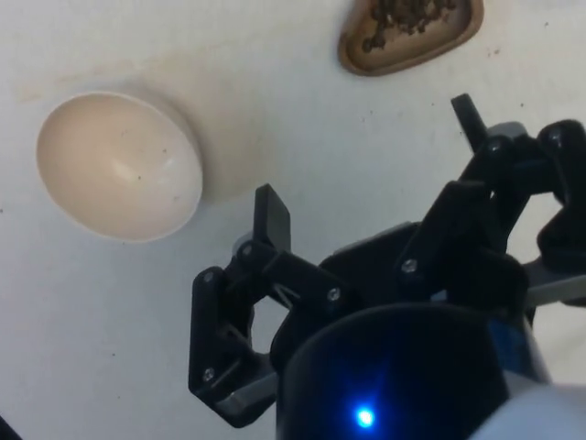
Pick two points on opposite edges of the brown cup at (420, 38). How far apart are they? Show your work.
True size ~ 8.5 cm
Opposite edges: (341, 38), (470, 38)
Apparent size = 470 - 341 = 129 px
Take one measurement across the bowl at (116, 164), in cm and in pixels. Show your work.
True size ~ 11.8 cm
Opposite edges: (37, 166), (201, 166)
Apparent size = 201 - 37 = 164 px
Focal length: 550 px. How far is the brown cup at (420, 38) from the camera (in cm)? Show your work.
Distance from the camera = focal length * true size / apparent size = 550 * 8.5 / 129 = 36.2 cm
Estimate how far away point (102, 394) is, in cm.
61.9
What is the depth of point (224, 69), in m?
0.405
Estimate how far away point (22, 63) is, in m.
0.414
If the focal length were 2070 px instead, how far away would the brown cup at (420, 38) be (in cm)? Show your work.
Distance from the camera = focal length * true size / apparent size = 2070 * 8.5 / 129 = 136.4 cm
